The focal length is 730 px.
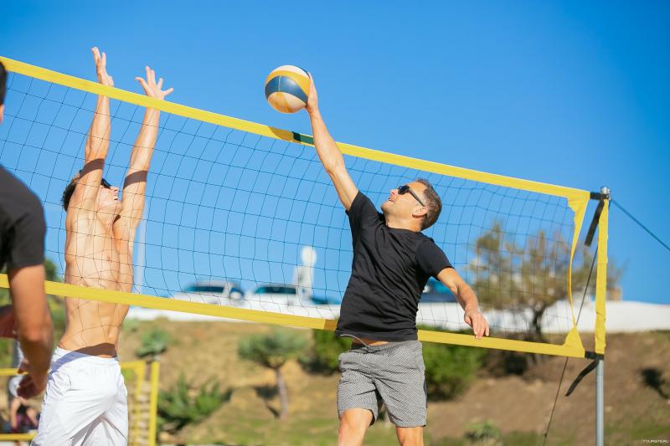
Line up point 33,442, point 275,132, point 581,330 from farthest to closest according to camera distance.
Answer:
point 581,330 > point 275,132 > point 33,442

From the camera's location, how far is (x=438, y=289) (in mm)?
20016

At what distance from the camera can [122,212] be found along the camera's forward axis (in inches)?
163

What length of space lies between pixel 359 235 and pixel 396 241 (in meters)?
0.25

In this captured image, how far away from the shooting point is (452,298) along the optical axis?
1902 cm

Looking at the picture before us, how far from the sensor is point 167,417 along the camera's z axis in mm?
14109

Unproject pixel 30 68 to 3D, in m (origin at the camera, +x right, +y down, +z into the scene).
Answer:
(-1.71, -0.87, 4.12)

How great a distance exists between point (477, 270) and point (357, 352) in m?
9.68

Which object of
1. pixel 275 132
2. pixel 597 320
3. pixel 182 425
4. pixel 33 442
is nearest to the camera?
pixel 33 442

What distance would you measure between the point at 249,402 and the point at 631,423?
9021mm

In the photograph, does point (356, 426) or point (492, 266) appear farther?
point (492, 266)

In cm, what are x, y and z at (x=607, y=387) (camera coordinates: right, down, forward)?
(561, 339, 1503)

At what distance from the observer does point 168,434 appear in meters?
14.1

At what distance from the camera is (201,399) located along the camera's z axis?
1469cm

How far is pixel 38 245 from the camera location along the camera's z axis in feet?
6.36

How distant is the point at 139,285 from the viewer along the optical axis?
4.23 metres

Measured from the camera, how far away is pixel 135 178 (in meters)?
4.20

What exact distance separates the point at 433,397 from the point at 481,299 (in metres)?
2.71

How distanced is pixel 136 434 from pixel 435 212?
7.05m

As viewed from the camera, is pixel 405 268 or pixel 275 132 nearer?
pixel 405 268

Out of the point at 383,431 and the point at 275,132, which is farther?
the point at 383,431

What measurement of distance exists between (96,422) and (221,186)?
1803mm

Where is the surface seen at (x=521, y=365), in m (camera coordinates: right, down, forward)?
(4.43, 3.38, 17.36)
